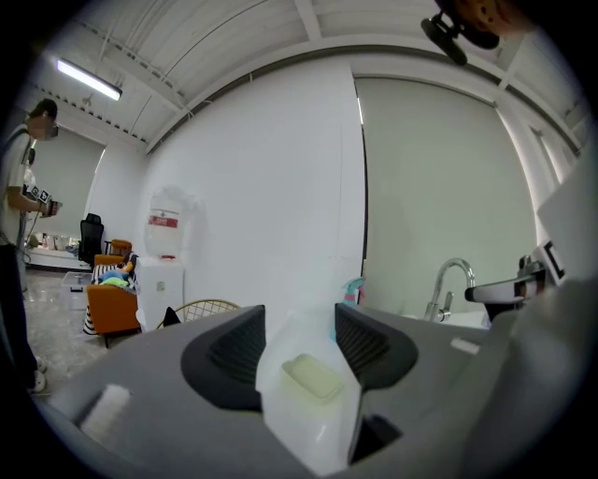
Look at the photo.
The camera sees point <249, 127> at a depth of seventy-nine centimetres.
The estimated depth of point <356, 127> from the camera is fifty-five centimetres.
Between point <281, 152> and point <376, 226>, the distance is sixty centimetres.
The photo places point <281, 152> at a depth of sixty-six centimetres.
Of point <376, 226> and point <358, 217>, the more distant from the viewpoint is point <376, 226>.
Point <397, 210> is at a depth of sixty centimetres.
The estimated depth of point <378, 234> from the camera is sixty-one centimetres.
